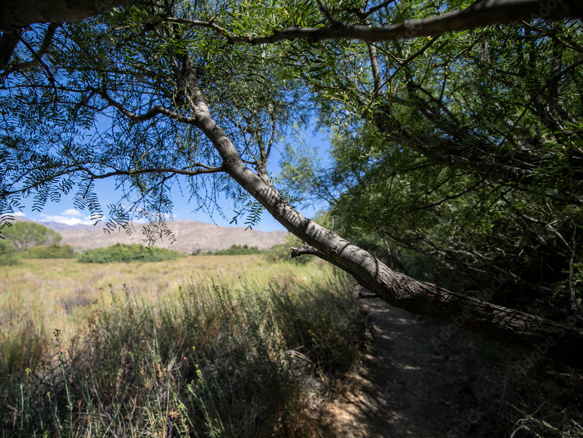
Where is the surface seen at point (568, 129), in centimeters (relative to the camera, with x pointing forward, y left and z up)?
(129, -126, 41)

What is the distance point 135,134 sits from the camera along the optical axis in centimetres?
155

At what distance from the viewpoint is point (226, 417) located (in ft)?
7.45

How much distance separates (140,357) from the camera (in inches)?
93.4

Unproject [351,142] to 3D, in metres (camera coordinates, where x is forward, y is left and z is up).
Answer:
(1.96, -0.43, 0.54)

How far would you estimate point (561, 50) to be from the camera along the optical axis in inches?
47.4

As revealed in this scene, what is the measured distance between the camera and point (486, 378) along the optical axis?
10.5 ft

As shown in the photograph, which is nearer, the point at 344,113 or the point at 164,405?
the point at 344,113

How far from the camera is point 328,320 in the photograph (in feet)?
13.3

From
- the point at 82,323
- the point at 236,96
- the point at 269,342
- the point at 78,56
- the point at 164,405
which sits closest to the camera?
the point at 78,56

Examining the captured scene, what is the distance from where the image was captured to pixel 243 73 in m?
1.41

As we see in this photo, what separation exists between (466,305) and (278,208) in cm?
81

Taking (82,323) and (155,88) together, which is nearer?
(155,88)

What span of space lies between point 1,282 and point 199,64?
12.0m

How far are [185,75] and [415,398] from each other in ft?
13.7

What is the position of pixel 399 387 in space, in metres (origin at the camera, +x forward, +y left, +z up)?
(3.69, -1.43, -2.25)

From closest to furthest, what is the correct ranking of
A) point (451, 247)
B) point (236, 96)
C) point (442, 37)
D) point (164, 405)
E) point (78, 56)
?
point (78, 56) < point (442, 37) < point (236, 96) < point (164, 405) < point (451, 247)

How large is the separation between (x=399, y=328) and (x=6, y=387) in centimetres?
621

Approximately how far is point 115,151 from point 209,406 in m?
2.12

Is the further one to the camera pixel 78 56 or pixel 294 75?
pixel 294 75

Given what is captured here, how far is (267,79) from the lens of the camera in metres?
1.46

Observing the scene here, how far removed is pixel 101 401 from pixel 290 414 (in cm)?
170

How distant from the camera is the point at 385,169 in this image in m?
1.92
